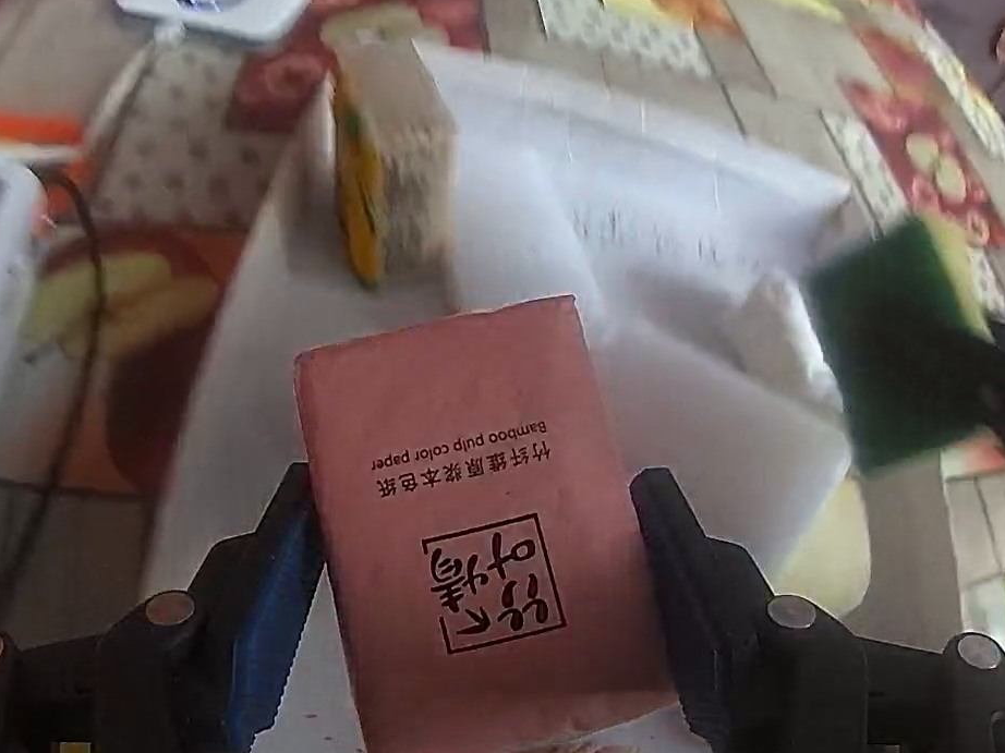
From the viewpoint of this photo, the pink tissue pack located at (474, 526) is 9 centimetres away.
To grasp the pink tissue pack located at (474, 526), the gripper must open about 5 centimetres.
